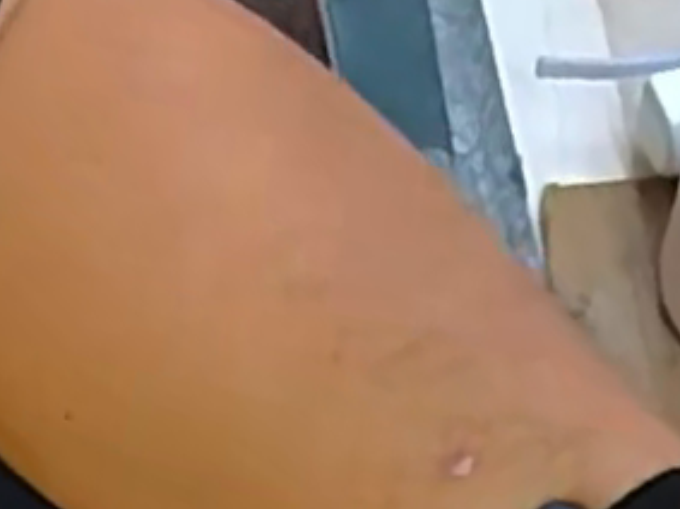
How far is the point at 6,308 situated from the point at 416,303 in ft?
0.262

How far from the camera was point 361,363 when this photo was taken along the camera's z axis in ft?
0.889

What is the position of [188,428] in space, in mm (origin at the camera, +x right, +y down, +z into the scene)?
(-27, 31, 293)

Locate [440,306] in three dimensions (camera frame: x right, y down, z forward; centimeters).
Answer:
(1.7, 0.9, 27.2)

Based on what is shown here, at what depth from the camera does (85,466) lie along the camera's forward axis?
0.309 metres

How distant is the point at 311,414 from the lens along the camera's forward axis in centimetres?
27.8

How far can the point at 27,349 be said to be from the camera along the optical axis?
0.302m

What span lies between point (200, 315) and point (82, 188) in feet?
0.102

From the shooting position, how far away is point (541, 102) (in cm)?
40.0

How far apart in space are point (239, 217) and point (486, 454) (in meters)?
0.059

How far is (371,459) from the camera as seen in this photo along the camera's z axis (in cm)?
27.2

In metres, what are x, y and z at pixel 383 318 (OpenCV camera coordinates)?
(0.007, 0.011, 0.271)

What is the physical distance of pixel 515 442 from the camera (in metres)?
0.265

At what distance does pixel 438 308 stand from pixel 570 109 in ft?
0.474

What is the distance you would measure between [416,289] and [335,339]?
0.016 meters

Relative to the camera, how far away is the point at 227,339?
28.4cm

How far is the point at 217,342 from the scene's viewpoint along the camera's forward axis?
0.935 ft
